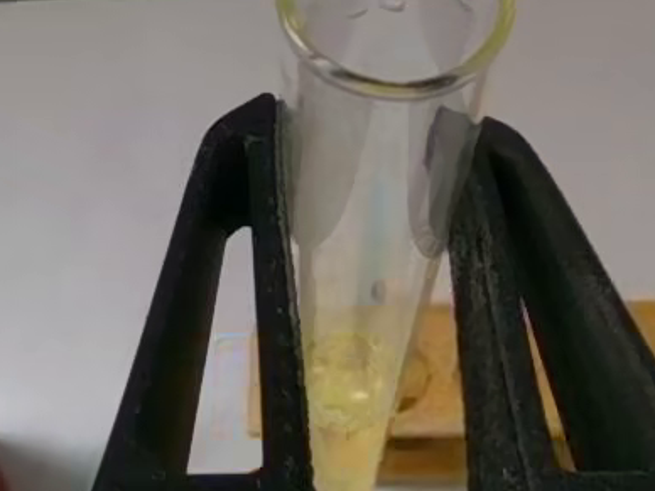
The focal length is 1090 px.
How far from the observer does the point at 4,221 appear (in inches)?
18.21

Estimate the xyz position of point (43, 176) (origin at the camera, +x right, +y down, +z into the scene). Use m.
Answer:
(-0.124, -0.030, 0.468)

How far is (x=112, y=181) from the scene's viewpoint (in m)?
0.463

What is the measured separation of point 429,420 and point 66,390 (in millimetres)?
172

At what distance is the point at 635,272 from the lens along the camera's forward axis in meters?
0.417

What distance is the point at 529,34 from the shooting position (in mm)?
461

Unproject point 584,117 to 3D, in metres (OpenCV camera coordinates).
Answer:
(0.104, -0.052, 0.444)

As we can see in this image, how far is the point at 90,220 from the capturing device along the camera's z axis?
45.7 cm

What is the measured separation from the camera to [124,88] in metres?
0.480

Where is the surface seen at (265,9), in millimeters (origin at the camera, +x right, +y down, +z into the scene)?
(-28, -107, 486)

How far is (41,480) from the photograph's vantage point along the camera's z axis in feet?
1.367

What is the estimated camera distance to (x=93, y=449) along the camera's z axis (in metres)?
0.419

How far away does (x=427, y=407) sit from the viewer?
12.52 inches

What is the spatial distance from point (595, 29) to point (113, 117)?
0.210 meters
